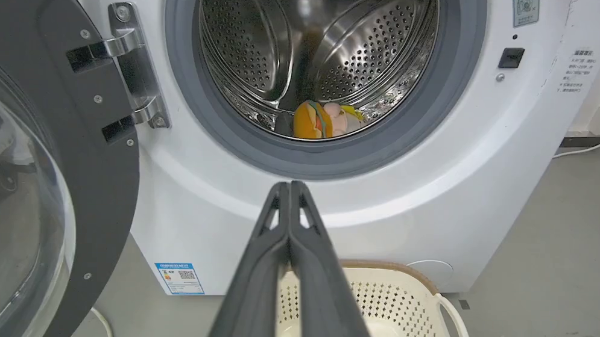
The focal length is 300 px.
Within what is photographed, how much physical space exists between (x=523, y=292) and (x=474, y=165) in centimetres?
42.0

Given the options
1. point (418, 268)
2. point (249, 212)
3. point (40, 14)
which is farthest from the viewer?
point (418, 268)

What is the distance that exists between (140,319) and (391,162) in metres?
0.577

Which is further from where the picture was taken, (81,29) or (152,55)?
(152,55)

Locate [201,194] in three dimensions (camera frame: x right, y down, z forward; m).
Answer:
(-0.143, 0.039, 0.425)

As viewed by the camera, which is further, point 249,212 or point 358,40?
point 358,40

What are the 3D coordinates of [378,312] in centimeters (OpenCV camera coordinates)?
(14.7, 27.3, 55.1)

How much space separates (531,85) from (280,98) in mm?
529

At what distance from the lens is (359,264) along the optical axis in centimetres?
50.0

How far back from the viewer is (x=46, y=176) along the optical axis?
25.2 centimetres

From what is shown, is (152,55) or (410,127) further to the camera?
(410,127)

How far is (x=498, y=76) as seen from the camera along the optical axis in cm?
33.4

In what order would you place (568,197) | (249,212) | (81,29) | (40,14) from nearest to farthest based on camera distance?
(40,14) → (81,29) → (249,212) → (568,197)

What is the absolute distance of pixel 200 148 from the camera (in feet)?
1.311

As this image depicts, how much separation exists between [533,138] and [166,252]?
568mm

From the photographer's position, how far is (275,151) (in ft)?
1.403

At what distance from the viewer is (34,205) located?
10.12 inches

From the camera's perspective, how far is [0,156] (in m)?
0.232

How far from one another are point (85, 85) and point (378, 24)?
0.597m

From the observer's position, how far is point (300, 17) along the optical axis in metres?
0.656

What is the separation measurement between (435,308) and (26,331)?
1.590 ft

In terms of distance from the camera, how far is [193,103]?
1.173 ft

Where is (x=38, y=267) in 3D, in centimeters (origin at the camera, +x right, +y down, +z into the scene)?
(-24.5, 9.3, 26.4)
